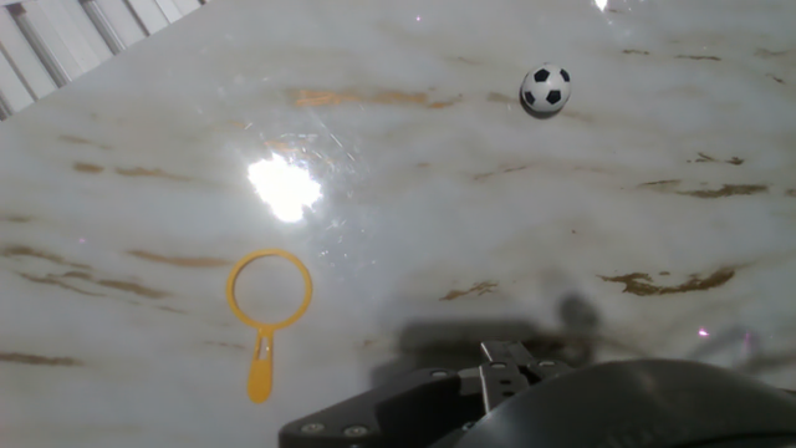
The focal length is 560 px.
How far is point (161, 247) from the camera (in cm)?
40.6
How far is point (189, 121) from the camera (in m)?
0.410
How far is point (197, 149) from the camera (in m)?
0.410
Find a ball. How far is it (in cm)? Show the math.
Position in the image: (545, 82)
Edges: (524, 78), (566, 99)
Size in the image = √((566 - 524)² + (99 - 78)²) = 47 px
Physical size ≈ 3.3 cm
Depth = focal length × physical size / size in the image = 560 × 3.3 / 47 = 39.3 cm
